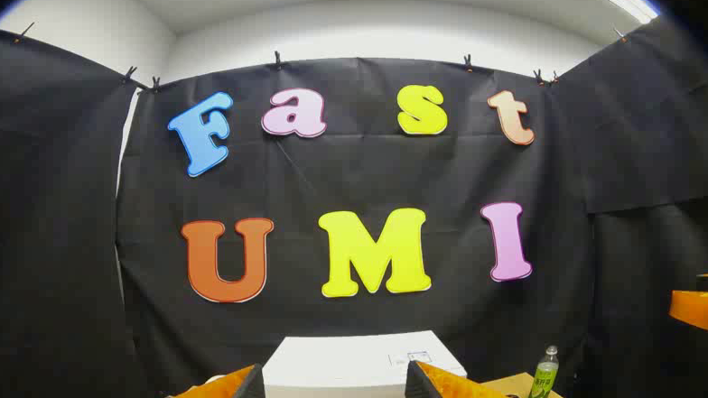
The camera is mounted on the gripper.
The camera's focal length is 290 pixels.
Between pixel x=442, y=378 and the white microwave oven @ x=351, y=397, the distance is 15 inches.
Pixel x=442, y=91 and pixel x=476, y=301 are 33 inches apart.
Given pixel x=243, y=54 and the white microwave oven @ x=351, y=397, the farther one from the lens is pixel x=243, y=54.
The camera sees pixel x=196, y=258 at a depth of 31 inches.
